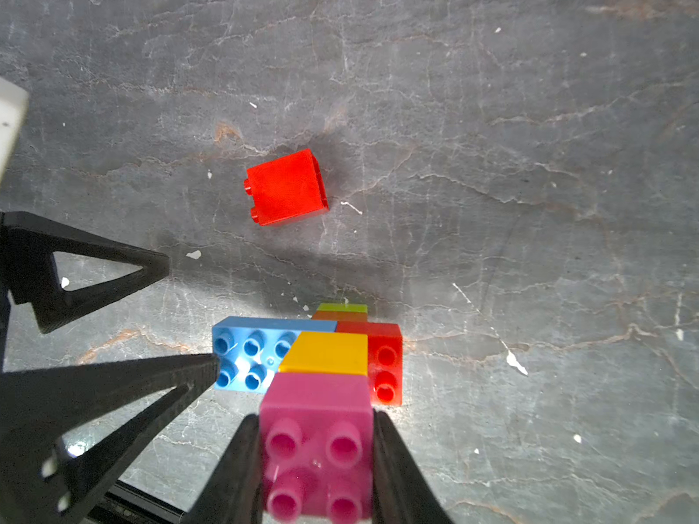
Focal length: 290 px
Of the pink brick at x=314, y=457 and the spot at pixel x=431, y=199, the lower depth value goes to the pink brick at x=314, y=457.
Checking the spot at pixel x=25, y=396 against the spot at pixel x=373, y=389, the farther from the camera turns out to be the spot at pixel x=373, y=389.
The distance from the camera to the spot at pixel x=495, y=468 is 201 millimeters.
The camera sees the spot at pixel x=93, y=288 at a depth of 168 millimeters.
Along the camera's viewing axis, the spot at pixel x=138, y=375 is 100 millimeters out.
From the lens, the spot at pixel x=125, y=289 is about 174 millimeters away.
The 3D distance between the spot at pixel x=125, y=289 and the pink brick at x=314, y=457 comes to 169 millimeters.
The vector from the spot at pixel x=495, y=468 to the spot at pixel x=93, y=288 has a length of 279 millimeters.
